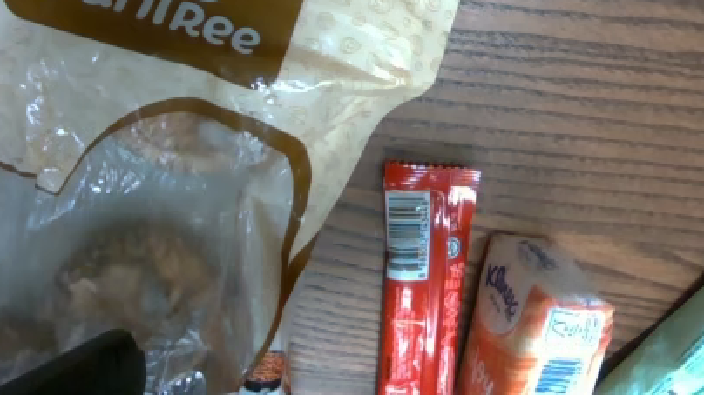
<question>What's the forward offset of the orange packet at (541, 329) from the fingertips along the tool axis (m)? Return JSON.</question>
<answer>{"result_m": 0.060}</answer>
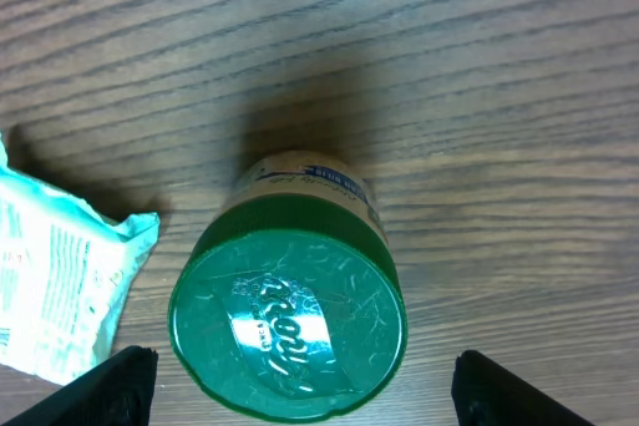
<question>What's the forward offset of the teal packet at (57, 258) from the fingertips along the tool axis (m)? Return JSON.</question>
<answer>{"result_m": 0.076}</answer>
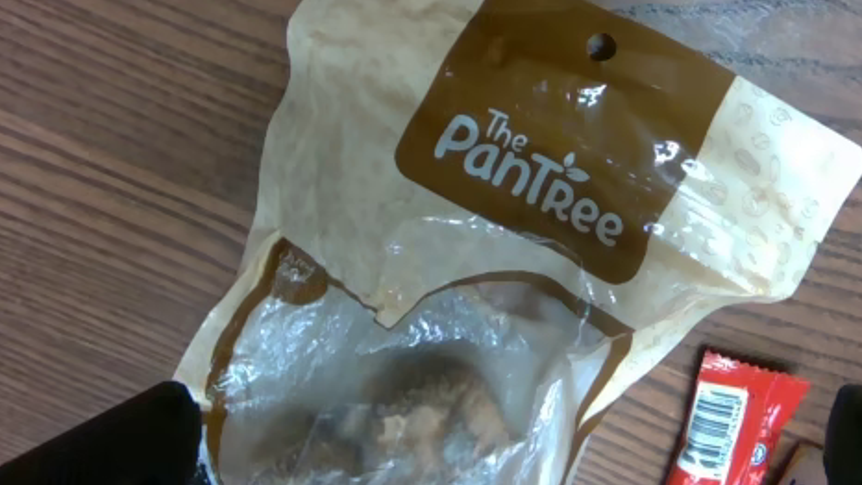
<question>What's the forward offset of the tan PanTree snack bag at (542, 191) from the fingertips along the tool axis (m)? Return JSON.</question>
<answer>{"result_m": 0.069}</answer>
